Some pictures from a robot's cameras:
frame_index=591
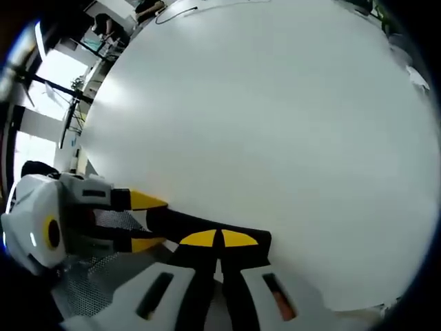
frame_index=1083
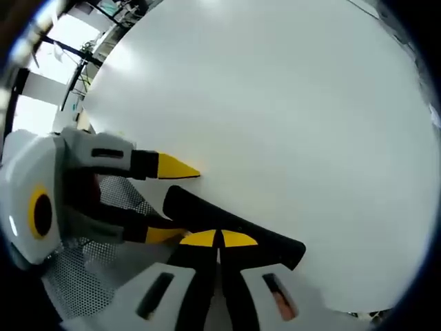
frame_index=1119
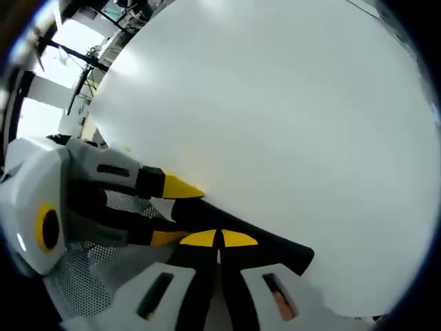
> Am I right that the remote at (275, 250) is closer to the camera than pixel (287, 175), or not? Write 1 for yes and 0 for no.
1
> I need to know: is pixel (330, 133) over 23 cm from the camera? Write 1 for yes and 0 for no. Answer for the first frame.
0
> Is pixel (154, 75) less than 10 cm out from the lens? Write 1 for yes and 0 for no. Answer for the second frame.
0
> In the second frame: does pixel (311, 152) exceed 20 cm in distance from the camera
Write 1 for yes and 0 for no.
0
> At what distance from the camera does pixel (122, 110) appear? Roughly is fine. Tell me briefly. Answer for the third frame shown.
The camera sees pixel (122, 110) at a depth of 26 cm.
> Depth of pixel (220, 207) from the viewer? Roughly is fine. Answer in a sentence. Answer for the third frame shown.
The distance from the camera to pixel (220, 207) comes out to 15 cm.
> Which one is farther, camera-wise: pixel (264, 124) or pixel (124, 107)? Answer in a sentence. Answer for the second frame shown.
Ranking pixel (264, 124) and pixel (124, 107) by depth, the farther comes out as pixel (124, 107).
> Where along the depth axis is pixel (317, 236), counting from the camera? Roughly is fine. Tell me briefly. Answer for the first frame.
The z-distance from the camera to pixel (317, 236) is 10 cm.
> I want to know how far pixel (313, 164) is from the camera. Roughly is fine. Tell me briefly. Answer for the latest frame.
Pixel (313, 164) is at a depth of 12 cm.
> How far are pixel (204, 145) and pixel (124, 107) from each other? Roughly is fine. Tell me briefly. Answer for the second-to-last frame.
From pixel (204, 145) to pixel (124, 107) it is 21 cm.
